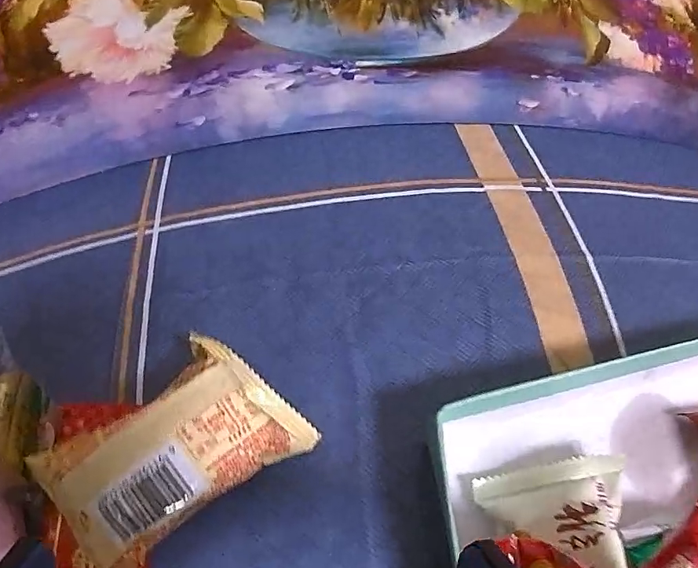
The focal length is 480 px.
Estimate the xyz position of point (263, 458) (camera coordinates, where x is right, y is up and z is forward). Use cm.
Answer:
(-3.1, -6.5, 17.0)

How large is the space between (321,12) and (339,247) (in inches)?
5.76

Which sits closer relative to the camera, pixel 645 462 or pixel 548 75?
pixel 645 462

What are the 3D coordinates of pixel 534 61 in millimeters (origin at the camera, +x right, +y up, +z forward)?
(129, 155, 287)

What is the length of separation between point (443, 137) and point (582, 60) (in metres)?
0.123

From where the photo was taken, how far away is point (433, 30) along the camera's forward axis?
0.272 m

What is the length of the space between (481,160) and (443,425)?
18.7cm

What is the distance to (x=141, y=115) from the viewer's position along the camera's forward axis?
286mm

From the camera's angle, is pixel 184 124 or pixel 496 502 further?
pixel 184 124

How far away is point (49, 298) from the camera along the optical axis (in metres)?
0.244

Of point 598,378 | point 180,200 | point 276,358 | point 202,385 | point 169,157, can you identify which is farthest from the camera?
point 169,157

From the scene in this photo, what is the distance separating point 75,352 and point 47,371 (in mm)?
19

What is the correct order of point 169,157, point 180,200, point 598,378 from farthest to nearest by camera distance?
1. point 169,157
2. point 180,200
3. point 598,378

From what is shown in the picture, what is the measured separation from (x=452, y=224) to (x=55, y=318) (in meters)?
0.227

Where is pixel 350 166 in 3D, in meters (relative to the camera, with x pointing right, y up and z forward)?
(0.003, 0.073, 0.292)

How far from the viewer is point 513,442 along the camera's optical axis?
18.6 cm

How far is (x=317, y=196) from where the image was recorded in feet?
0.910

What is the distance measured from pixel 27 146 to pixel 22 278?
102 mm

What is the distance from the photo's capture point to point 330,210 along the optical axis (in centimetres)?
26.9

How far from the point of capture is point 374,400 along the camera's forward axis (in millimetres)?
202

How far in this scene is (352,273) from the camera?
24.3cm

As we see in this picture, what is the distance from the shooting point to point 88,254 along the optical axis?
26.2 centimetres

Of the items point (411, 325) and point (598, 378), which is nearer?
point (598, 378)
